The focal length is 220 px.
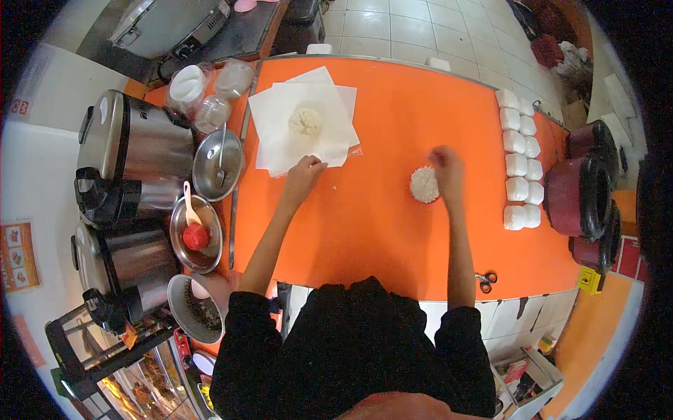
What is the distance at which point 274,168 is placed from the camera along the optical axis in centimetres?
55.7

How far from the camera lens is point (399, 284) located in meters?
0.540

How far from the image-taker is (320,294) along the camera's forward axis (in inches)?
17.09

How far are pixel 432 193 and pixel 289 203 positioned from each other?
1.081 ft

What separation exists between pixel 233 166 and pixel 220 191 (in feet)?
0.276

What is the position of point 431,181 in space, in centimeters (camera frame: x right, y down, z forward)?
(25.1, -6.5, 46.0)

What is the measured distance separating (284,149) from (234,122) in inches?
8.11

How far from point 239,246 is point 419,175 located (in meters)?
0.531

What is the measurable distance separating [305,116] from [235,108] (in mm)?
252

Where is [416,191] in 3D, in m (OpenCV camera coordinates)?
(0.215, -0.041, 0.468)

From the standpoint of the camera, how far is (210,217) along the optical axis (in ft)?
2.095

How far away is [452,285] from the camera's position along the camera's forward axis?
13.86 inches

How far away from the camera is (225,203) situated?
60.1 cm

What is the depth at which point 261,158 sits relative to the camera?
1.854 ft

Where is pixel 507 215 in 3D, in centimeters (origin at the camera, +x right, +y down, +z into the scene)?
(52.3, 1.7, 44.9)

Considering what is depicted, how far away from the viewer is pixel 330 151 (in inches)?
20.82

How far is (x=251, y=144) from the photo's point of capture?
1.874 feet
